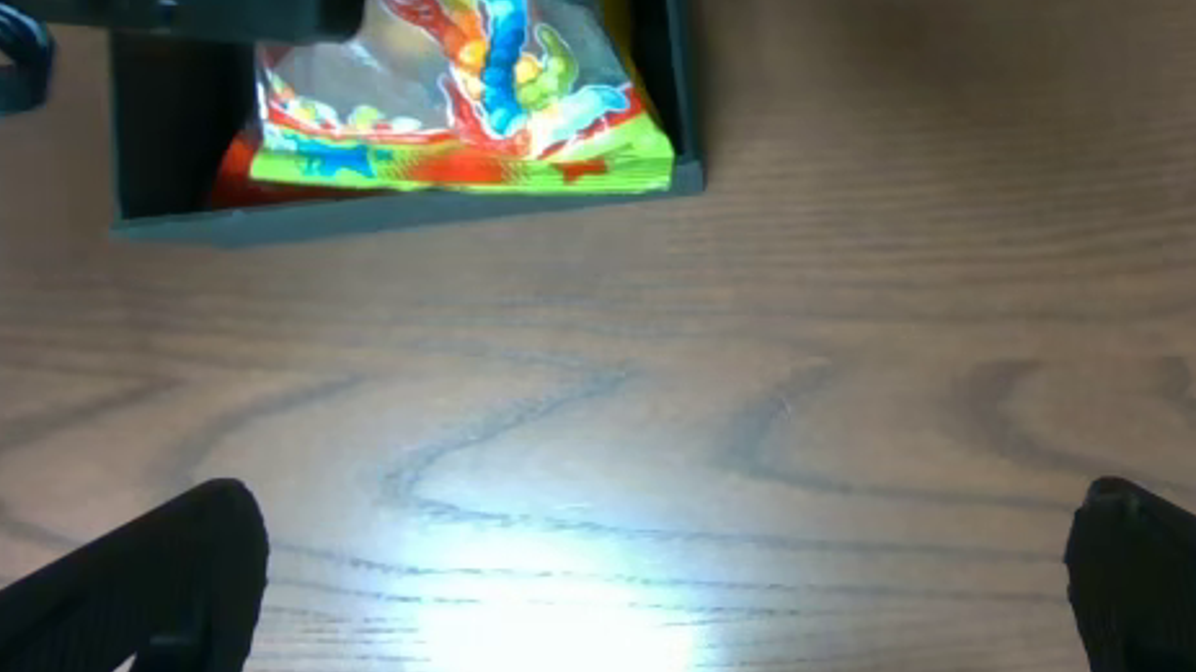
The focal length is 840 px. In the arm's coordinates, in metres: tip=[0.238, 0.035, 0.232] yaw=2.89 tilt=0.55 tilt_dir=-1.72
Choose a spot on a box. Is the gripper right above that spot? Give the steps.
Box: pixel (182, 84)
Going straight down, the gripper lands at: (698, 398)
Error right in the picture ≈ -0.197 m
Error up in the picture ≈ 0.119 m
Picture right, in the arm's axes = (cos(yaw), sin(yaw)) = (cos(2.89), sin(2.89)) = (-0.969, 0.249)
Picture up, in the arm's axes = (-sin(yaw), cos(yaw)) = (-0.249, -0.969)
Move = error right × picture right + error up × picture up = -0.197 × (-0.969, 0.249) + 0.119 × (-0.249, -0.969) = (0.161, -0.164) m
New position = tip + move = (0.238, 0.035) + (0.161, -0.164) = (0.399, -0.129) m
Length of the move = √(0.161² + (-0.164)²) = 0.230 m
Lined up (within 0.02 m)? 0.230 ≥ 0.02, so no
